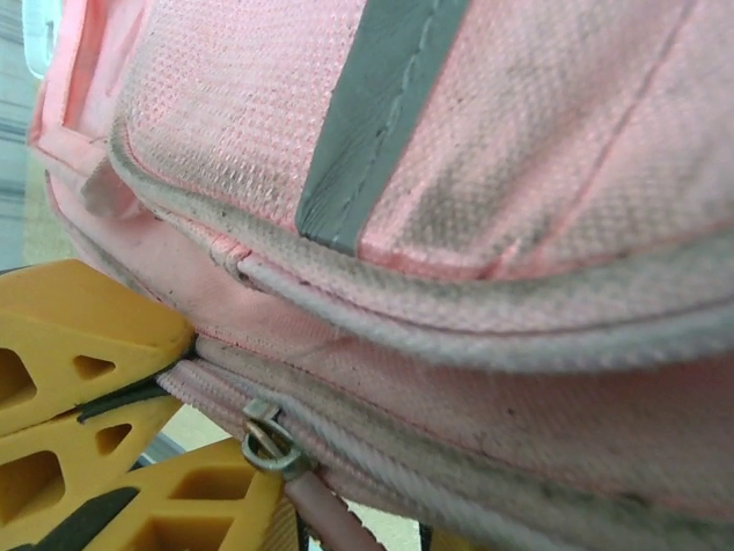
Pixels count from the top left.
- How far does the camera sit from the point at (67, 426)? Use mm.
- 74 millimeters
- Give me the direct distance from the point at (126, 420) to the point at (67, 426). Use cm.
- 0.9 centimeters
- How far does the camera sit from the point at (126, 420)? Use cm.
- 7.9 centimeters
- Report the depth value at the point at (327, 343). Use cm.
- 7.5 centimeters
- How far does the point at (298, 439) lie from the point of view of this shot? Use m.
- 0.072 meters
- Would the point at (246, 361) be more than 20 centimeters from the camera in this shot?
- Nope
